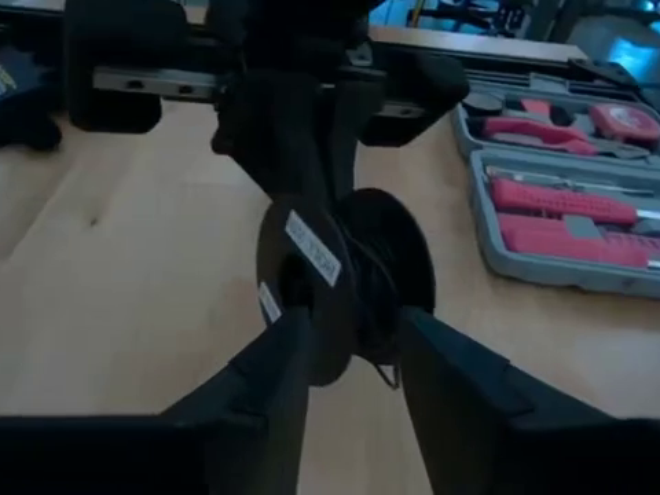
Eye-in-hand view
<question>Which way, left or right, should you tell someone standing in front of the camera and facing it to turn so the grey tool tray @ 547,270 is straight ahead?</question>
<answer>Left</answer>
<question>To get the grey tool tray @ 547,270 out of the picture by the longest sideways route, do I slide it right or left?</question>
<answer>Left</answer>
